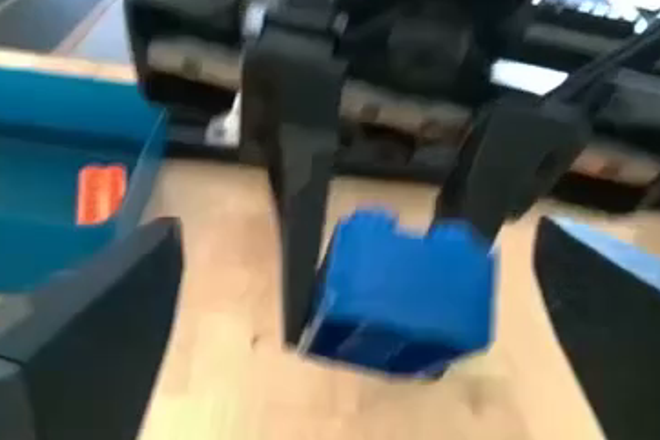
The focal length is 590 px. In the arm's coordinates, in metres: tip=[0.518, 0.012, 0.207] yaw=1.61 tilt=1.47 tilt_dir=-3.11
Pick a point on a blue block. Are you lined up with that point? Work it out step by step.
Blue block: pixel (403, 305)
Where the gripper would land if it went straight down: (350, 285)
Error right in the image: about 0.010 m
Error up in the image: about -0.002 m
Image right, in the arm's axes = (cos(yaw), sin(yaw)) = (cos(1.61), sin(1.61)) = (-0.039, 0.999)
Image up, in the arm's axes = (-sin(yaw), cos(yaw)) = (-0.999, -0.039)
Move = error right * image right + error up * image up = 0.010 * (-0.039, 0.999) + (-0.002) * (-0.999, -0.039) = (0.002, 0.010) m
New position = tip + move = (0.518, 0.012) + (0.002, 0.010) = (0.520, 0.022) m
Distance to move = sqrt(0.002^2 + 0.010^2) = 0.010 m
Lined up (within 0.02 m)? 0.010 < 0.02, so yes
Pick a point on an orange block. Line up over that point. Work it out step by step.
Orange block: pixel (101, 178)
Where the gripper would land if it went straight down: (350, 285)
Error right in the image: about -0.139 m
Error up in the image: about 0.284 m
Image right, in the arm's axes = (cos(yaw), sin(yaw)) = (cos(1.61), sin(1.61)) = (-0.039, 0.999)
Image up, in the arm's axes = (-sin(yaw), cos(yaw)) = (-0.999, -0.039)
Move = error right * image right + error up * image up = -0.139 * (-0.039, 0.999) + 0.284 * (-0.999, -0.039) = (-0.278, -0.150) m
New position = tip + move = (0.518, 0.012) + (-0.278, -0.150) = (0.240, -0.138) m
Distance to move = sqrt((-0.278)^2 + (-0.150)^2) = 0.316 m
Lined up before moving (within 0.02 m)? 0.316 >= 0.02, so no
